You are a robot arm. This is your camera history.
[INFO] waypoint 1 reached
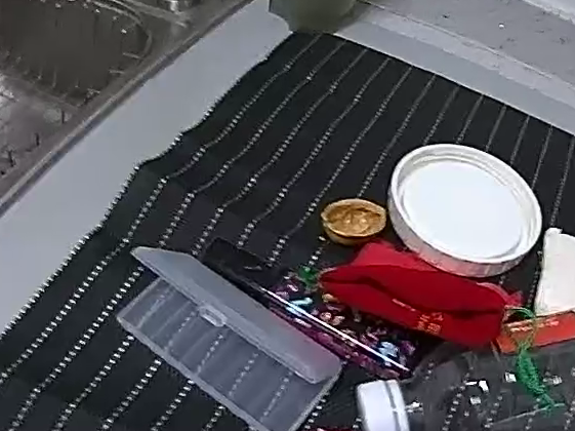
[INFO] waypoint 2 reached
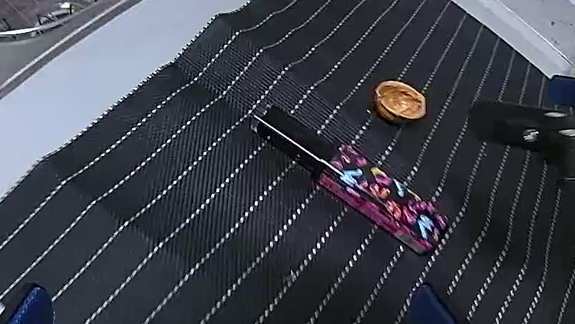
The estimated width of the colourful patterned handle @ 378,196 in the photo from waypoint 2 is 26 mm.
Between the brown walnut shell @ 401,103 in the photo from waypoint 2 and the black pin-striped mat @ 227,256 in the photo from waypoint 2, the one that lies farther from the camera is the brown walnut shell.
